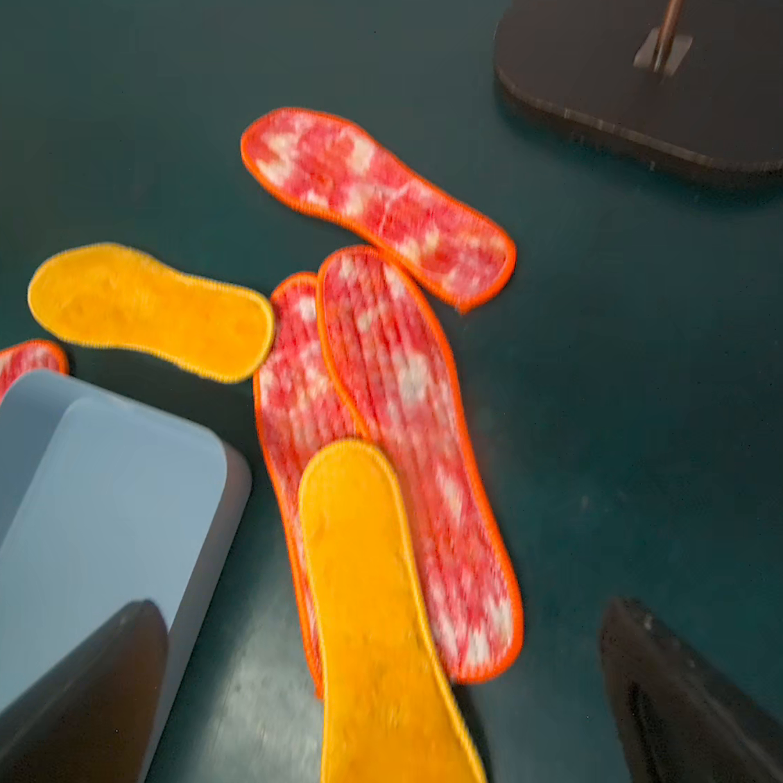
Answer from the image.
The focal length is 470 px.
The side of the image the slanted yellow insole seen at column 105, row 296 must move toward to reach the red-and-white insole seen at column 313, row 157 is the right.
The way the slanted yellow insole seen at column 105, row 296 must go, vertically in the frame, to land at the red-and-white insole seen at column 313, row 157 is up.
